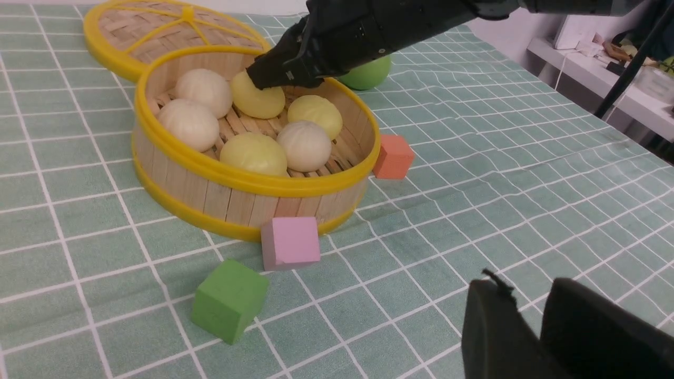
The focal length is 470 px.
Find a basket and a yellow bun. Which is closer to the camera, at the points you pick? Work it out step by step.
Basket: pixel (137, 29), depth ≈ 55.0 cm
Yellow bun: pixel (260, 103), depth ≈ 46.7 cm
Depths: 46.7 < 55.0
Answer: yellow bun
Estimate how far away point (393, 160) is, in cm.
51.2
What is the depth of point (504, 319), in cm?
9.6
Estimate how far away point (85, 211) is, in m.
0.36
